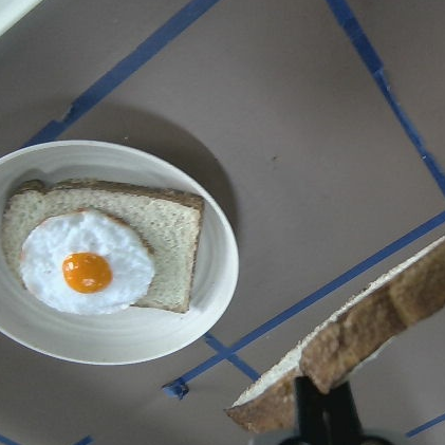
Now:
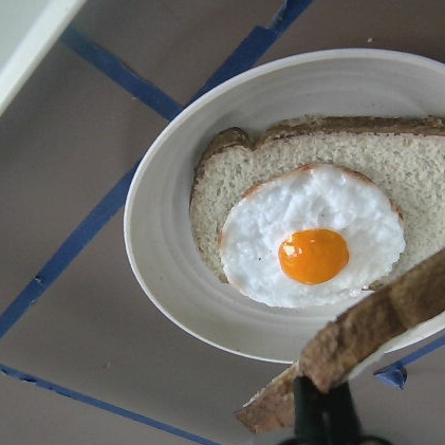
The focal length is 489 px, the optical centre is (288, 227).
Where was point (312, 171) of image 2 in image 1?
[84, 213]
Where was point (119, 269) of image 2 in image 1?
out of view
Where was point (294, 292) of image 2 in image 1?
[77, 300]
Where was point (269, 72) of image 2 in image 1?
[46, 148]
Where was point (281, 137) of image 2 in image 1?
[62, 188]
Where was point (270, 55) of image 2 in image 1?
[61, 138]
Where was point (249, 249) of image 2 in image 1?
[42, 264]
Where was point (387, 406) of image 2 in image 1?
[177, 420]
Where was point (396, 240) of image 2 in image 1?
[148, 268]
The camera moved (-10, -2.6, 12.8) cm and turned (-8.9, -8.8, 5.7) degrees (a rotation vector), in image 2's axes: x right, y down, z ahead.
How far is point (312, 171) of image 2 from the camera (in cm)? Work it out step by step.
Match in image 1: (84, 213)
Lens distortion: small
Without the rotation = (84, 213) rotated by (8.9, 8.8, -5.7) degrees = (161, 155)
Shift in x = 161 − 312 = -151 px
Pixels from centre = 161 − 288 = -127 px
Depth = (focal length × move right − pixels from centre × move ahead) ÷ shift = (489 × (-10) − (-127) × 12.8) ÷ (-151) = (-4890 − (-1625.6)) ÷ (-151) = -3264.4 ÷ (-151) = 21.6 cm
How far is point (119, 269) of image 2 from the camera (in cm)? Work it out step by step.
Match in image 1: out of view, so can't triangulate
Depth by eye ≈ 28.0 cm
